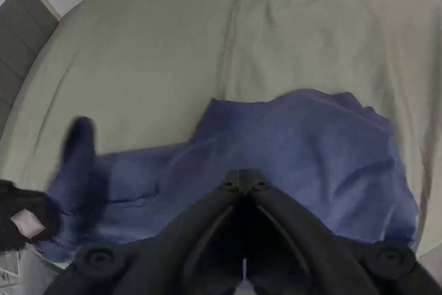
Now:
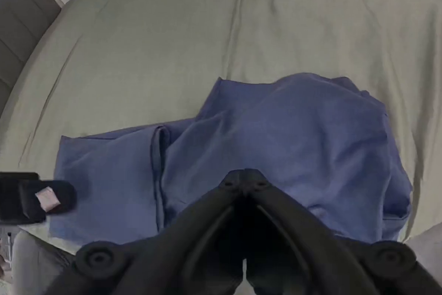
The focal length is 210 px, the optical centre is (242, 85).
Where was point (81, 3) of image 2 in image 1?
[79, 16]
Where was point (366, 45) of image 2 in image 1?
[369, 54]
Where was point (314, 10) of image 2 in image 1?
[313, 17]
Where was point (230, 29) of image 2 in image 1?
[225, 42]
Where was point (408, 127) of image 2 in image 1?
[414, 143]
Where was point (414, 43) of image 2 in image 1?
[420, 48]
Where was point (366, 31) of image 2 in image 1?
[368, 38]
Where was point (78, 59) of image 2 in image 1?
[76, 75]
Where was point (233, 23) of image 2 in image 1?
[229, 35]
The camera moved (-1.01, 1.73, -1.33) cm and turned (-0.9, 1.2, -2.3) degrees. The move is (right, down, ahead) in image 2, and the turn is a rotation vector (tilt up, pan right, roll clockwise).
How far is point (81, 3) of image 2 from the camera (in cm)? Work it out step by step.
In image 1: (79, 16)
Lens distortion: too large to triangulate
Depth ≈ 73.7 cm
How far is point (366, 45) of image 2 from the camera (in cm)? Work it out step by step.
In image 1: (369, 54)
Lens distortion: too large to triangulate
Depth ≈ 24.8 cm
